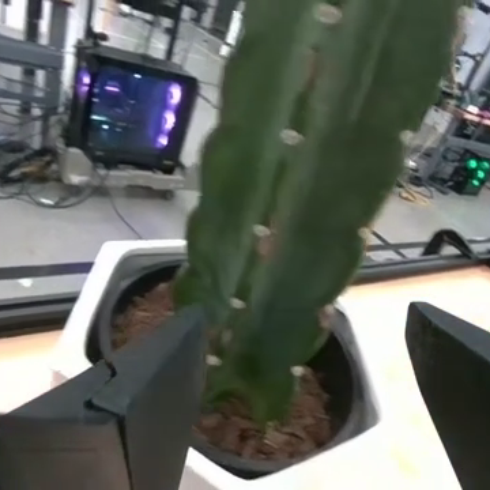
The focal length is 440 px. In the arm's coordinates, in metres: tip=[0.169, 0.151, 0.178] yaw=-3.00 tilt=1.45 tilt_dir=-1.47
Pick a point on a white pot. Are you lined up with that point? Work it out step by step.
White pot: pixel (345, 458)
Going straight down, the gripper lands at: (235, 480)
Gap right in the image ~ 0.036 m
Gap up in the image ~ 0.013 m
Image right, in the arm's axes = (cos(yaw), sin(yaw)) = (cos(-3.00), sin(-3.00)) = (-0.990, -0.141)
Image up, in the arm's axes = (-sin(yaw), cos(yaw)) = (0.141, -0.990)
Move = gap right * image right + gap up * image up = 0.036 * (-0.990, -0.141) + 0.013 * (0.141, -0.990) = (-0.034, -0.018) m
New position = tip + move = (0.169, 0.151) + (-0.034, -0.018) = (0.135, 0.133) m
Length of the move = sqrt((-0.034)**2 + (-0.018)**2) = 0.038 m
Lined up (within 0.02 m)? 0.038 >= 0.02, so no
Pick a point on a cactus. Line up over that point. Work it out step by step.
Cactus: pixel (302, 144)
Going straight down, the gripper lands at: (235, 480)
Gap right in the image ~ -0.015 m (measured parallel to the ground, though from here the point appears right of the landing spot)
Gap up in the image ~ 0.028 m
Image right, in the arm's axes = (cos(yaw), sin(yaw)) = (cos(-3.00), sin(-3.00)) = (-0.990, -0.141)
Image up, in the arm's axes = (-sin(yaw), cos(yaw)) = (0.141, -0.990)
Move = gap right * image right + gap up * image up = -0.015 * (-0.990, -0.141) + 0.028 * (0.141, -0.990) = (0.019, -0.026) m
New position = tip + move = (0.169, 0.151) + (0.019, -0.026) = (0.188, 0.125) m
Length of the move = sqrt(0.019**2 + (-0.026)**2) = 0.032 m
Already lined up (within 0.02 m)? 0.032 >= 0.02, so no
